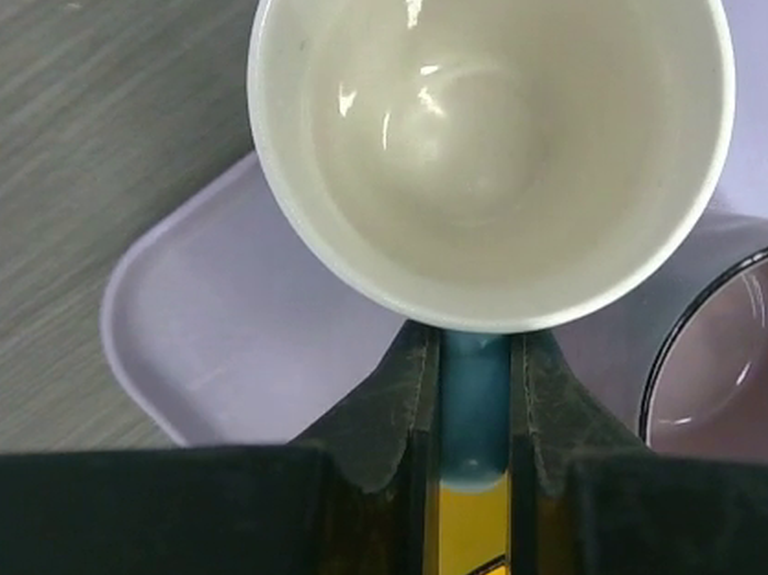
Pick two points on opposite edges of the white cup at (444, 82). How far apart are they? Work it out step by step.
Actual size: about 7.9 cm
Edge pixels: (248, 82), (734, 82)
Apparent size = 734 - 248 = 486 px
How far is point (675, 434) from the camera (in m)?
0.250
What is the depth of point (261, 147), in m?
0.111
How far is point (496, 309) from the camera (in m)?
0.122
